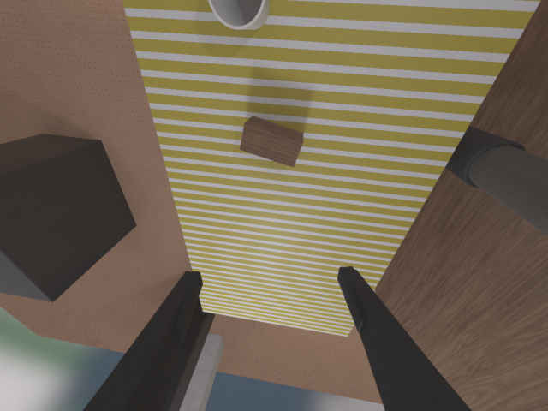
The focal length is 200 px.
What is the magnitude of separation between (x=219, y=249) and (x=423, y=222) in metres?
0.692

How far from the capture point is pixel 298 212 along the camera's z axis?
0.504 meters

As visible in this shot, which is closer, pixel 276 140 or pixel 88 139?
pixel 276 140

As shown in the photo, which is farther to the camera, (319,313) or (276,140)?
(319,313)

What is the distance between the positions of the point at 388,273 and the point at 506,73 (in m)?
0.737

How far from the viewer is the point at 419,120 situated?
0.358 metres

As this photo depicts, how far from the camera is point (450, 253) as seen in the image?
0.570m

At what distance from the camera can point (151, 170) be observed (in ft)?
4.804

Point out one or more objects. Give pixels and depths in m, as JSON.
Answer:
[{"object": "block", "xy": [271, 140], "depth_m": 0.351}]

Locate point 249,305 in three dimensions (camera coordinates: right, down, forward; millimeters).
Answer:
(-93, 379, 772)

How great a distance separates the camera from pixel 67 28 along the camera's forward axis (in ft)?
3.442

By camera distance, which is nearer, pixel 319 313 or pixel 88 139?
pixel 319 313

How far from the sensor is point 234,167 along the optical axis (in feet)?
1.505

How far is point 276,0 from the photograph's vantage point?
0.298m

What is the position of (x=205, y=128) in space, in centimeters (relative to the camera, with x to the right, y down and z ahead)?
(-14.0, -15.9, 41.8)

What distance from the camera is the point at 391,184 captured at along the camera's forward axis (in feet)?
1.410

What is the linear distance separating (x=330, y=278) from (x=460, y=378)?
0.364 meters

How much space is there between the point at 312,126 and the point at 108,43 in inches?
53.00
